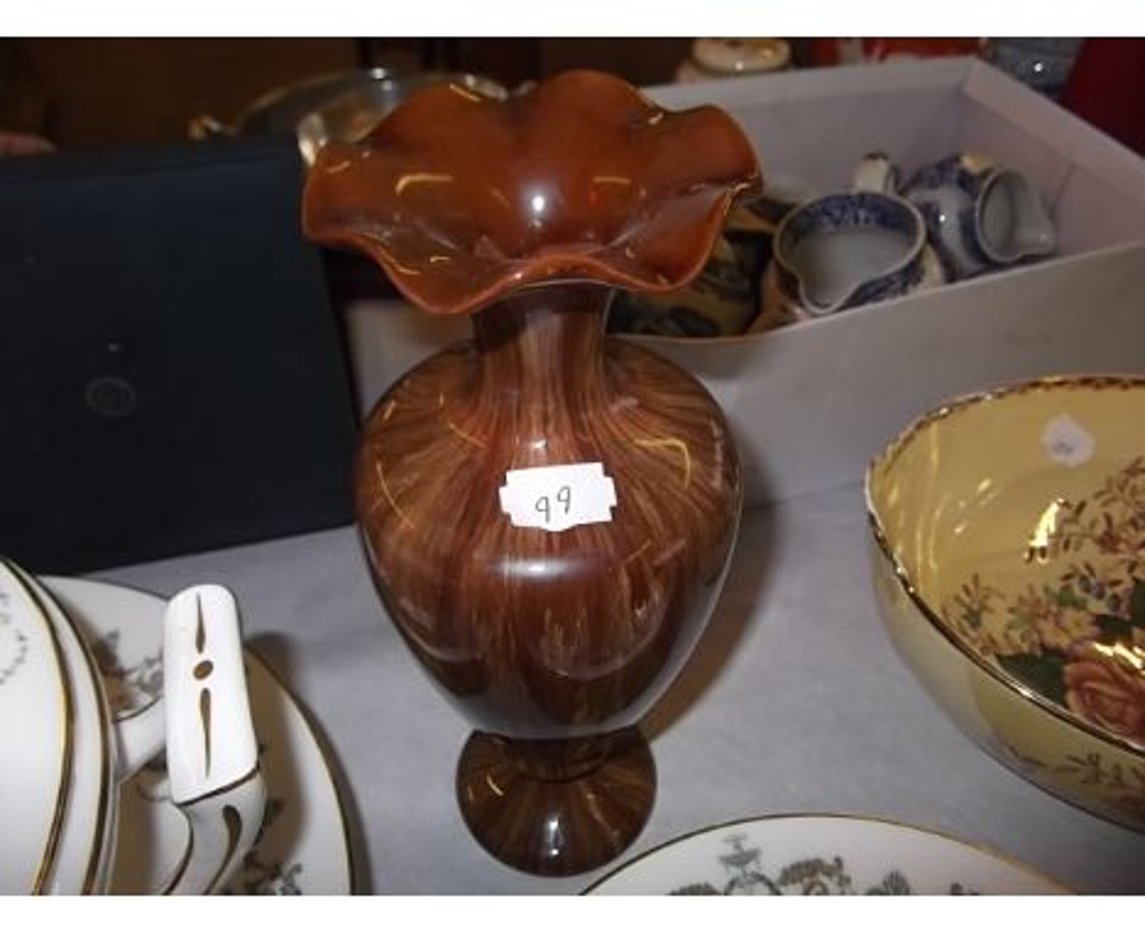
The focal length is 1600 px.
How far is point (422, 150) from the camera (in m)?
0.515
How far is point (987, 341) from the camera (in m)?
0.700
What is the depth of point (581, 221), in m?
0.514
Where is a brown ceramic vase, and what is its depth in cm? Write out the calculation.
Location: (539, 402)
Opposite edges: (532, 94), (561, 872)
Size in pixels = sqrt((561 - 532)^2 + (872 - 94)^2) = 779 px
Real size: about 24.7 cm
Distance = focal length * real size / size in pixels = 1600 * 24.7 / 779 = 50.7 cm
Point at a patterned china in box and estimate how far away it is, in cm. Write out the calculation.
Location: (972, 211)
Opposite edges: (862, 160), (1055, 248)
Size in pixels = sqrt((1055 - 862)^2 + (248 - 160)^2) = 212 px
Real size: about 10.3 cm
Distance = focal length * real size / size in pixels = 1600 * 10.3 / 212 = 77.7 cm
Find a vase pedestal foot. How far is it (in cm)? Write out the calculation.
Location: (556, 799)
Opposite edges: (458, 801), (654, 796)
Size in pixels = sqrt((654 - 458)^2 + (801 - 796)^2) = 196 px
Real size: about 7.5 cm
Distance = focal length * real size / size in pixels = 1600 * 7.5 / 196 = 61.2 cm
